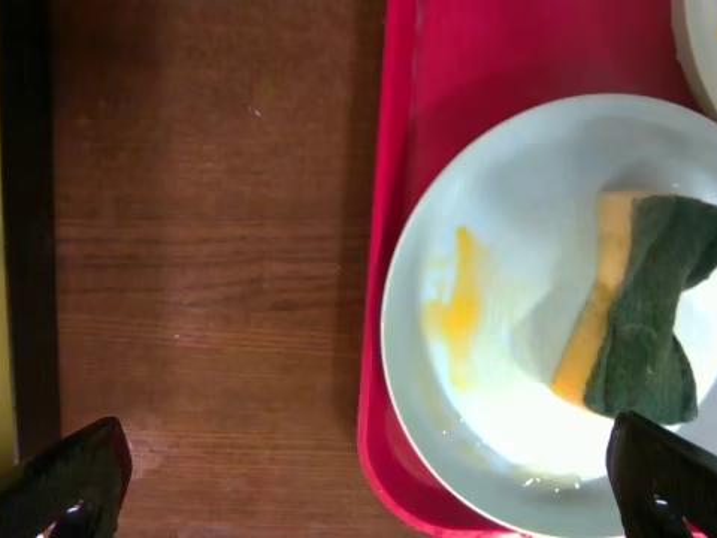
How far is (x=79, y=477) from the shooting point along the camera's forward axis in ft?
0.265

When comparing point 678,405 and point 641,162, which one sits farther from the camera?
point 641,162

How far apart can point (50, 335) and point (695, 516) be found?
0.711 ft

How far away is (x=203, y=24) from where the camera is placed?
20.1 cm

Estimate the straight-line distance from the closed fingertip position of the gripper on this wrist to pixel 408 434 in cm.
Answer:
11.3

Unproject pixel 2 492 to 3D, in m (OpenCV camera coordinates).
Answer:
(-0.048, 0.030, 0.067)

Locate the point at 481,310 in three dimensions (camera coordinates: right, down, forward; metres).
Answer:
(0.055, 0.018, 0.214)

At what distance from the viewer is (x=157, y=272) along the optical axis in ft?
0.679

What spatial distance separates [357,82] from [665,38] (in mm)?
140

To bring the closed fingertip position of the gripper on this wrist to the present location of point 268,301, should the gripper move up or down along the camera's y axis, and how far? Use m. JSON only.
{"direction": "up", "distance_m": 0.020}

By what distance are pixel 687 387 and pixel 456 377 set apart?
0.302 feet

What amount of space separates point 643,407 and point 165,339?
0.197 meters

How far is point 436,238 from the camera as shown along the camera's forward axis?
20.9 cm

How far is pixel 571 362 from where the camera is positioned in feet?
0.684

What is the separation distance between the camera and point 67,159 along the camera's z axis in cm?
20.1

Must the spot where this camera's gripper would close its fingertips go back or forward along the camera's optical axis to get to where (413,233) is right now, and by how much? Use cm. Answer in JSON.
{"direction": "forward", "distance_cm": 10.7}

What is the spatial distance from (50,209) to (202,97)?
2.99 inches

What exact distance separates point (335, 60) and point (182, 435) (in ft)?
0.571

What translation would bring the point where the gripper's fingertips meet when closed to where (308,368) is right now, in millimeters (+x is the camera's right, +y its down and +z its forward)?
(-24, 10, 119)

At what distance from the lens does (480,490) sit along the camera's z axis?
0.690 ft

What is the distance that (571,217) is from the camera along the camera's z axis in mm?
213

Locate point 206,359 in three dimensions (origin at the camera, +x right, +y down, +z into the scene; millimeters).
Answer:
(-65, 39, 211)

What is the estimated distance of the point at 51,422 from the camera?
19.9 cm

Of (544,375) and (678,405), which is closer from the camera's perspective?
(678,405)
